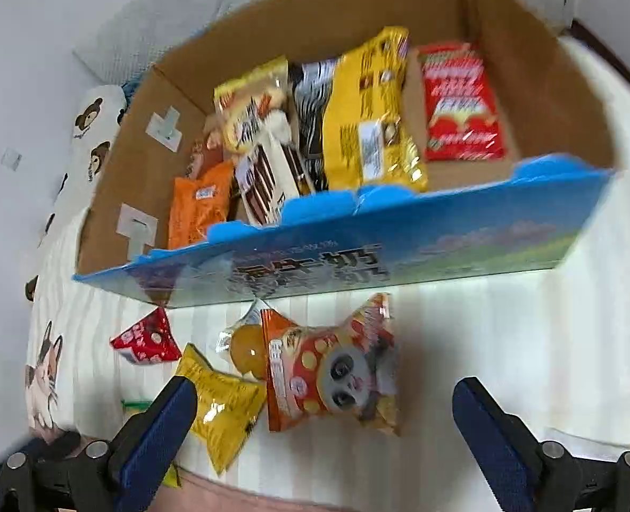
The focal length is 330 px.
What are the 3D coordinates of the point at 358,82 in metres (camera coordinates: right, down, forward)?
(0.033, -0.142, 0.238)

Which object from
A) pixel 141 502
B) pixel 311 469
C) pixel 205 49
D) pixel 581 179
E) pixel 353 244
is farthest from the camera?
pixel 205 49

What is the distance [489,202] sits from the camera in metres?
0.105

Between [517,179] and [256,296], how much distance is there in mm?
199

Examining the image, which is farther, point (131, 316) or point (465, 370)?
point (131, 316)

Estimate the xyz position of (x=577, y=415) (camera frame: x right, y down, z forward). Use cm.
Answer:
(16.4, 9.5, 13.6)

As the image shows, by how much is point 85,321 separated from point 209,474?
0.253 meters

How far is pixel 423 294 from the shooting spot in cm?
20.6

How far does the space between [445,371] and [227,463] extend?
18.6 centimetres

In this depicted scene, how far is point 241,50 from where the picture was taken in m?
0.285

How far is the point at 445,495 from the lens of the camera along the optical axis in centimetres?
15.7

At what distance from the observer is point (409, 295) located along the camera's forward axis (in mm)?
210

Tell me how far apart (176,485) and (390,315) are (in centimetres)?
25.6

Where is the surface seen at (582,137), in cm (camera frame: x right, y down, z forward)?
(12.6, -6.2, 11.0)

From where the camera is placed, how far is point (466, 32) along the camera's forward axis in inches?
9.60

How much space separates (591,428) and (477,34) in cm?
32.5

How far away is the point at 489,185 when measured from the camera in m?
0.095

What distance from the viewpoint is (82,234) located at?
0.221 m

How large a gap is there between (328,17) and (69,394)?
51.2 cm

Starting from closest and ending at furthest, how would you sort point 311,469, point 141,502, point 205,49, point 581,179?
point 141,502, point 581,179, point 311,469, point 205,49

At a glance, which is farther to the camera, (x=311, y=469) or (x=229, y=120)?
(x=229, y=120)

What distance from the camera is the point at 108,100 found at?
111.3cm

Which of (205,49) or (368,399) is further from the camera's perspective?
(205,49)
